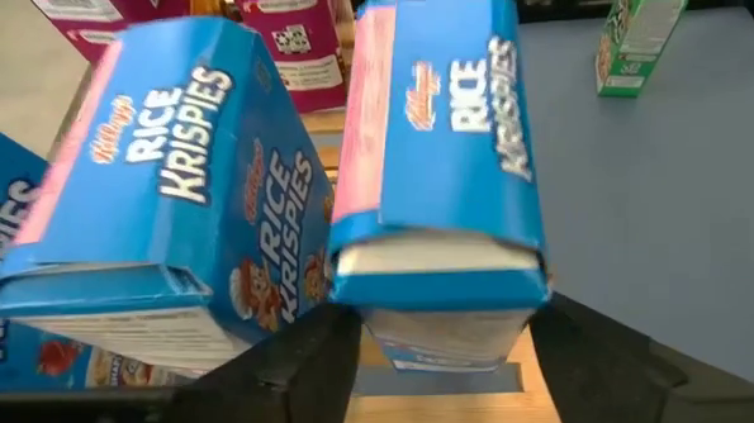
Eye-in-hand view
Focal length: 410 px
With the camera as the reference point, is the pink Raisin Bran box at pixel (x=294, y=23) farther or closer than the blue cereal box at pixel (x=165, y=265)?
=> farther
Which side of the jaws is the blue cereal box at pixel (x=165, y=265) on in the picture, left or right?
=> left
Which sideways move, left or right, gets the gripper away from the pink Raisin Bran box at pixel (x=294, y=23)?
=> right
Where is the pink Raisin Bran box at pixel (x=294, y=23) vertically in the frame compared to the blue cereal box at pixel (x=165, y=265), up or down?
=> up
